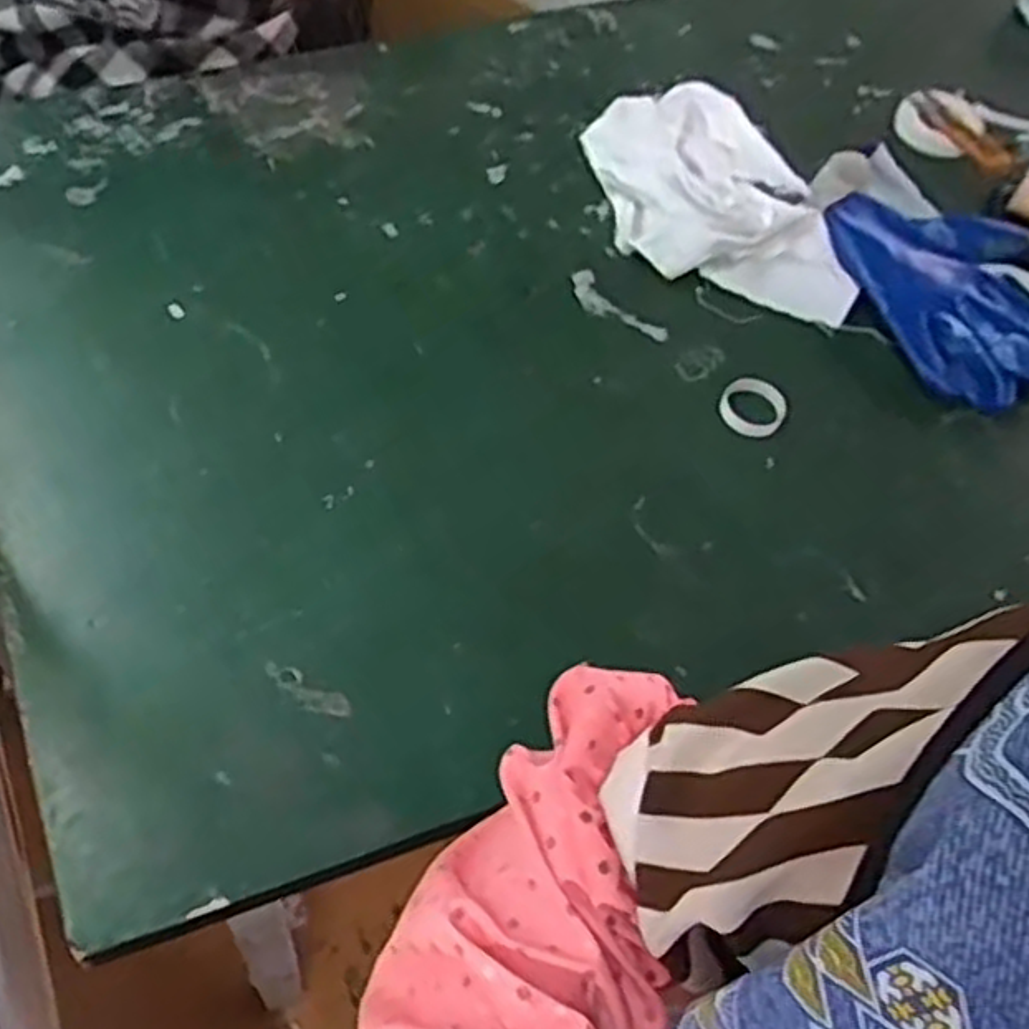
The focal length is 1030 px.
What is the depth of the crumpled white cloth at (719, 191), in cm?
68.5
